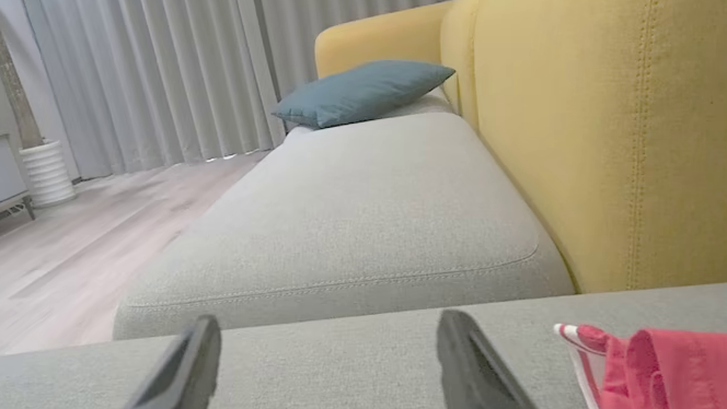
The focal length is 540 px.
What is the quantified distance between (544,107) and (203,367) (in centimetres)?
70.4

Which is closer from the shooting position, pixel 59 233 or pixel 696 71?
pixel 696 71

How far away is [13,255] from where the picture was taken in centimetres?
226.4

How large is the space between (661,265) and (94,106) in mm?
4059

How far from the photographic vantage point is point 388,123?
1.519 meters

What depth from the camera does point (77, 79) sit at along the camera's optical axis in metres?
3.802

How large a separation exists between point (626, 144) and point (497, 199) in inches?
9.71

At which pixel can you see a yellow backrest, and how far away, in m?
(715,70), 0.459 m

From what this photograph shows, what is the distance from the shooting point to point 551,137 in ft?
2.291

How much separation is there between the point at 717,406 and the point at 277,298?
46.6 centimetres

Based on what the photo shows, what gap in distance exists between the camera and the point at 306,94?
6.065ft

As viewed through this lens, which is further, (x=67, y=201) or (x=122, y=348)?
(x=67, y=201)

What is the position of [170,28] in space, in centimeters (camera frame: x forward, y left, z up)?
(369.0, 128.4, 115.6)

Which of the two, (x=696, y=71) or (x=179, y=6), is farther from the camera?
(x=179, y=6)

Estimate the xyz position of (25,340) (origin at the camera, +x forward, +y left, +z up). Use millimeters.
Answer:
(1381, 932, -370)

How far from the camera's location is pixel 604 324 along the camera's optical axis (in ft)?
1.179

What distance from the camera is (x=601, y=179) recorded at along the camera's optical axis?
54.4 centimetres

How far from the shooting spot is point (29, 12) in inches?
145.05
